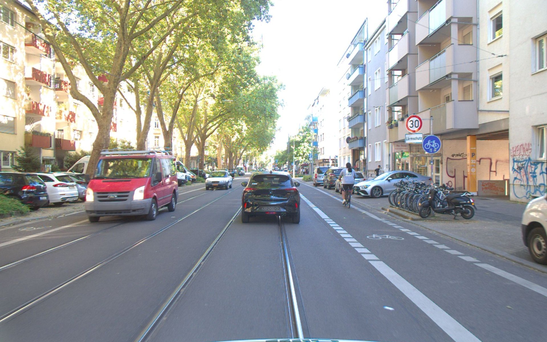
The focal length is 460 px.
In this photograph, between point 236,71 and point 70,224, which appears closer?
point 70,224

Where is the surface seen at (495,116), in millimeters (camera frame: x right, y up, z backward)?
(10615, 2424, -22480)

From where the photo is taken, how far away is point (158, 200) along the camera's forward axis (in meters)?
14.4

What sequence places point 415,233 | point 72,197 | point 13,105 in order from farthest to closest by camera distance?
1. point 13,105
2. point 72,197
3. point 415,233

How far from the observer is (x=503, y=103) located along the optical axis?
21.7 metres

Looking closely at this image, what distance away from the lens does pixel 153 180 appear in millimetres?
14208

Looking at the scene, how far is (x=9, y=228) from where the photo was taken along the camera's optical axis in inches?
521

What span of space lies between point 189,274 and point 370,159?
4486 centimetres

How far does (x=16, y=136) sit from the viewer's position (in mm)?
38191

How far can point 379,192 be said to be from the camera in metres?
25.9

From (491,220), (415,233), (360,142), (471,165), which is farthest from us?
(360,142)

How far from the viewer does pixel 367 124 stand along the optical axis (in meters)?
50.8

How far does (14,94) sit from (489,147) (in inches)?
1443

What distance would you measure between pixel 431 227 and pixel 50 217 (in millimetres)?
13165

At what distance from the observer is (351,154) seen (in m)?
61.5

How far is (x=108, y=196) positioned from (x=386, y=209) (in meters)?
10.9

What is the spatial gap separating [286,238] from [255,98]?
5913cm

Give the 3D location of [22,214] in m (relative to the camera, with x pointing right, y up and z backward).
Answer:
(-8.77, -1.50, -15.79)

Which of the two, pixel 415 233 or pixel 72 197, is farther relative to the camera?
pixel 72 197

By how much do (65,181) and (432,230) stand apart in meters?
15.5

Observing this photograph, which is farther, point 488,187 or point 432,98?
point 432,98

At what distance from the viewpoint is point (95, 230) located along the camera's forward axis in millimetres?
11645

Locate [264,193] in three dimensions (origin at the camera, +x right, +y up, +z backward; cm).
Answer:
(-36, -66, -1249)
